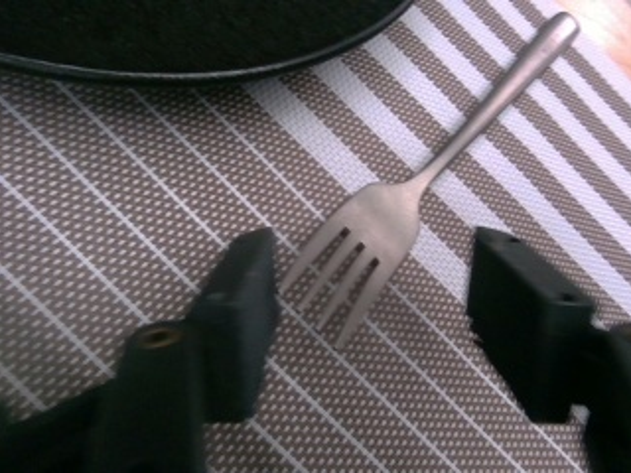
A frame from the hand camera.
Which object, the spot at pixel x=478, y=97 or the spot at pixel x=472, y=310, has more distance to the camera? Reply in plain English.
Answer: Of the spot at pixel x=478, y=97 and the spot at pixel x=472, y=310, the more distant from the viewpoint is the spot at pixel x=478, y=97.
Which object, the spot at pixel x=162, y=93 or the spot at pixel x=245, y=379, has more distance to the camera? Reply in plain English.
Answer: Of the spot at pixel x=162, y=93 and the spot at pixel x=245, y=379, the more distant from the viewpoint is the spot at pixel x=162, y=93.
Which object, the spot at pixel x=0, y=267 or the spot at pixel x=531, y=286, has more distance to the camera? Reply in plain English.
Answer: Of the spot at pixel x=0, y=267 and the spot at pixel x=531, y=286, the more distant from the viewpoint is the spot at pixel x=0, y=267.
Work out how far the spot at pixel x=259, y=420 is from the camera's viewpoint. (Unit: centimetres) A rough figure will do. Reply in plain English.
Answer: The spot at pixel x=259, y=420 is at a depth of 10 cm.
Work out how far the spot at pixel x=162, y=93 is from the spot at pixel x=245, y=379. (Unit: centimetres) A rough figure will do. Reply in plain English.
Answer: The spot at pixel x=245, y=379 lies at a distance from the spot at pixel x=162, y=93 of about 8 cm.
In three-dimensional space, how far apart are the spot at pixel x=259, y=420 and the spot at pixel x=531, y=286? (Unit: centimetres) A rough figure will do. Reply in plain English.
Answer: Measured point to point, the spot at pixel x=259, y=420 and the spot at pixel x=531, y=286 are 7 cm apart.
